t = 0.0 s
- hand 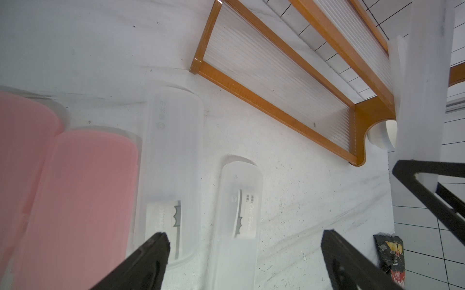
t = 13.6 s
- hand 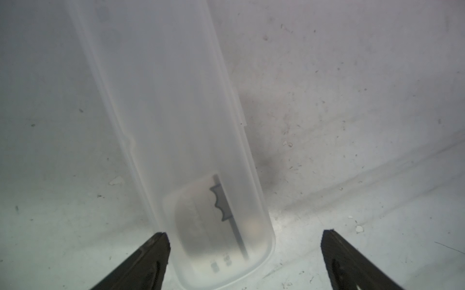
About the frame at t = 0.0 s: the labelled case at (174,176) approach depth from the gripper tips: 11.9cm
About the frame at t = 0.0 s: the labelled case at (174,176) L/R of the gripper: left
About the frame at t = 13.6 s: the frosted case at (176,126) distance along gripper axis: 4.0cm
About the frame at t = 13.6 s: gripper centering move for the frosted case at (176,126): left by 4.2cm and up by 5.0cm
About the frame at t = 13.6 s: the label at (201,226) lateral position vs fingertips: left by 2.7cm
